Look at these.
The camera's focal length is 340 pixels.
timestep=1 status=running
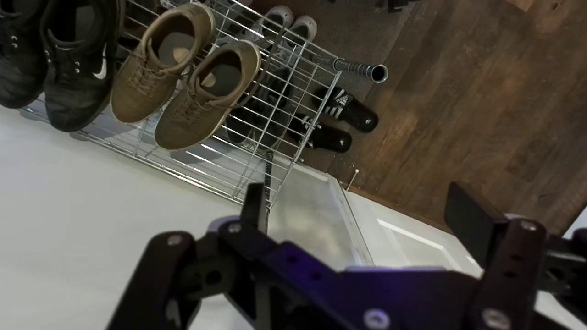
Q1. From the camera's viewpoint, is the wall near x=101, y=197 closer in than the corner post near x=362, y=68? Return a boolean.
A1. False

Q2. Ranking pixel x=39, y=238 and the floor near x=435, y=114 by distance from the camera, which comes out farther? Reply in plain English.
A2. Between pixel x=39, y=238 and the floor near x=435, y=114, the one lying at greater depth is the floor near x=435, y=114.

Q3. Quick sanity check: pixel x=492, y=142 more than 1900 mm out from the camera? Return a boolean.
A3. False

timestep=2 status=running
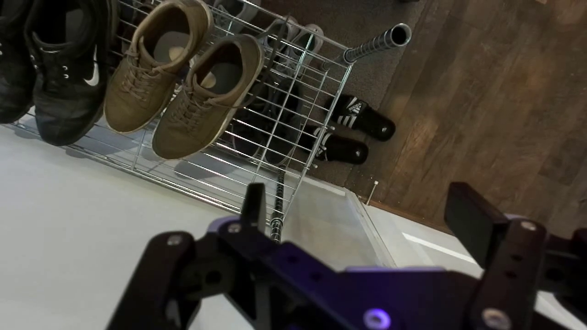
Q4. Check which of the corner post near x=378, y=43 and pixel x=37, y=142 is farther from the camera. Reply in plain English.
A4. Between the corner post near x=378, y=43 and pixel x=37, y=142, the object deeper in the scene is pixel x=37, y=142.

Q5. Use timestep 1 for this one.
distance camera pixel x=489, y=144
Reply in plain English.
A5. In camera coordinates, pixel x=489, y=144 has a depth of 1456 mm.

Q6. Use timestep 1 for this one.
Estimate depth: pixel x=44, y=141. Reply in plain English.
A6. The camera is separated from pixel x=44, y=141 by 736 mm.

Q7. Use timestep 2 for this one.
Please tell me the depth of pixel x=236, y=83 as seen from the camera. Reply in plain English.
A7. Pixel x=236, y=83 lies at roughly 614 mm from the camera.

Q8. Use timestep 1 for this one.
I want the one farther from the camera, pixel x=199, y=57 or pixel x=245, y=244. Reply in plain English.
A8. In terms of distance to the camera, between pixel x=199, y=57 and pixel x=245, y=244 the larger belongs to pixel x=199, y=57.

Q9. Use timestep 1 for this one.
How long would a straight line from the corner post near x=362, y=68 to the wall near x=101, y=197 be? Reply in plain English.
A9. The segment joining the corner post near x=362, y=68 and the wall near x=101, y=197 has a length of 536 mm.

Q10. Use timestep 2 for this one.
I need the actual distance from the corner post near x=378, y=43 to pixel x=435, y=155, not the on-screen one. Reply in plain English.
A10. A straight line from the corner post near x=378, y=43 to pixel x=435, y=155 would be 1039 mm long.

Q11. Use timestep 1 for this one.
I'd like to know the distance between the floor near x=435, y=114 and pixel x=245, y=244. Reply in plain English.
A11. The direct distance between the floor near x=435, y=114 and pixel x=245, y=244 works out to 1443 mm.

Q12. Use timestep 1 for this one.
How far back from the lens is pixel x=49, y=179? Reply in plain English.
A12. Pixel x=49, y=179 lies at roughly 626 mm from the camera.

